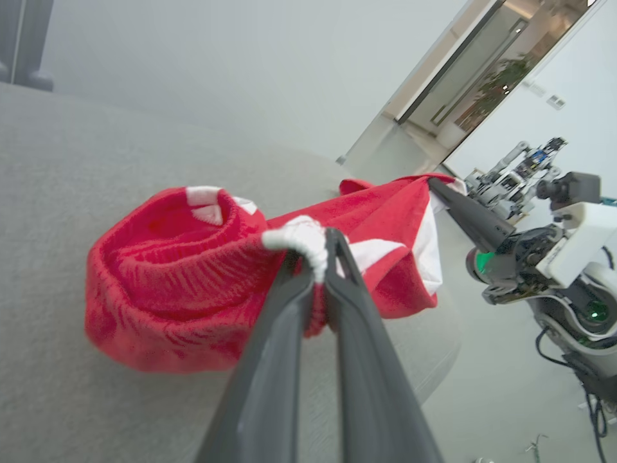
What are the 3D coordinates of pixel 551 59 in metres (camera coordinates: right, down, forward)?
(2.626, -1.861, 3.215)

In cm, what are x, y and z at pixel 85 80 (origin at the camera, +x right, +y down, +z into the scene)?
(-44.9, -30.6, 60.7)

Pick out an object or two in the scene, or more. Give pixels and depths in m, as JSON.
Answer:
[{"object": "garment", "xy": [174, 283], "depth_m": 0.121}]

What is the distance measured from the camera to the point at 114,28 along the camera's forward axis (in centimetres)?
55.9

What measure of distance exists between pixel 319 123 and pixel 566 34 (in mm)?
3795

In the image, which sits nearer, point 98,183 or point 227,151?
point 98,183

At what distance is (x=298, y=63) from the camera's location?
0.815 metres

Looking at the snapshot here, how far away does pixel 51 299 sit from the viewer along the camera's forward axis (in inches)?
8.26

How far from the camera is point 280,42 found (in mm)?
743

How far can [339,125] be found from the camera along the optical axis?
3.615 ft

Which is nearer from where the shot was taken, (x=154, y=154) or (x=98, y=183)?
(x=98, y=183)

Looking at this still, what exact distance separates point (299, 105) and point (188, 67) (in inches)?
13.56

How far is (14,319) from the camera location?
191 mm

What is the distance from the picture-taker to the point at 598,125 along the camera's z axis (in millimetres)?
3024

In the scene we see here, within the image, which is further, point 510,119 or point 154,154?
point 510,119

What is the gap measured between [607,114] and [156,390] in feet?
14.264

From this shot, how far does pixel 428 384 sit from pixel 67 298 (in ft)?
1.347

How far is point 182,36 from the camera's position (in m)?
0.629
